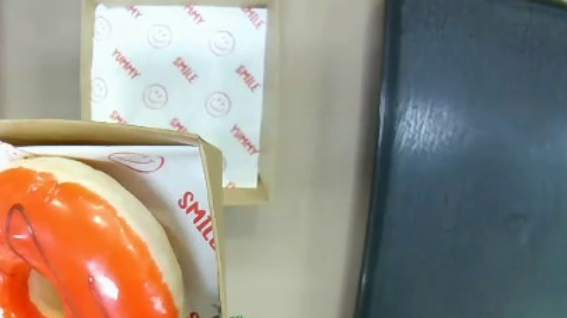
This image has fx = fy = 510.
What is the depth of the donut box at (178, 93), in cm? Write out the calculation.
Physical span ≈ 14.3 cm
Endpoints: (82, 91), (276, 97)
Apparent span = √((276 − 82)² + (97 − 91)²) = 194 px
Distance = focal length × physical span ÷ apparent span = 510 × 14.3 ÷ 194 = 37.6 cm
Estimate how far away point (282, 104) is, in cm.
35.6
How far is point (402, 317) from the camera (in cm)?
38.8
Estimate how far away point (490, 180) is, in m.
0.351
